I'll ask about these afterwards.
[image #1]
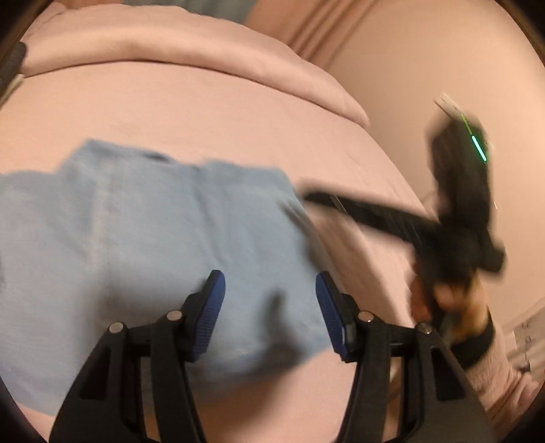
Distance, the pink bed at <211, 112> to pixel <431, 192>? About 112.8 cm.
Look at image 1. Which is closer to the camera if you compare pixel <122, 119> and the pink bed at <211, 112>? Pixel <122, 119>.
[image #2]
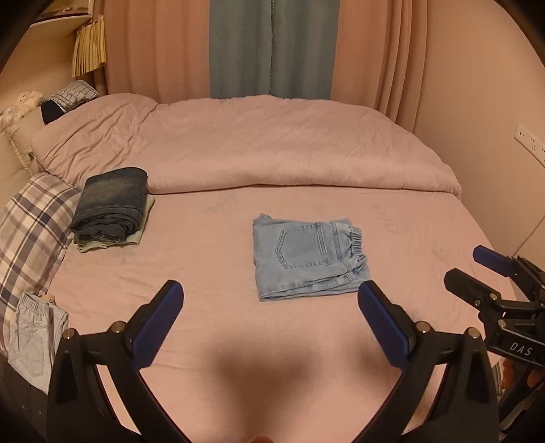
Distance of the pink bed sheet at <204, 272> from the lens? About 40.4 cm.
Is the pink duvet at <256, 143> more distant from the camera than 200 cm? Nope.
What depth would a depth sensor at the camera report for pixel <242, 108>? About 90.7 cm.
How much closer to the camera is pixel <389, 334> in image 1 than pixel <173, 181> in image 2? 49.2 cm.
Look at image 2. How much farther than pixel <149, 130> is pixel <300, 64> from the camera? About 20.4 cm.
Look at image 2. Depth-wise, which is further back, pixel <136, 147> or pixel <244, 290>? Pixel <136, 147>.
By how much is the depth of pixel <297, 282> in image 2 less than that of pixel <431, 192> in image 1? 50.8 cm.
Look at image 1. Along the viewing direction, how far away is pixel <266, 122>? About 36.8 cm.
